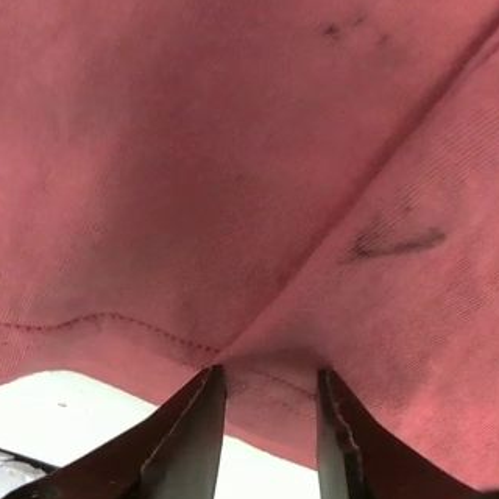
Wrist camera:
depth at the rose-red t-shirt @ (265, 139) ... 110mm
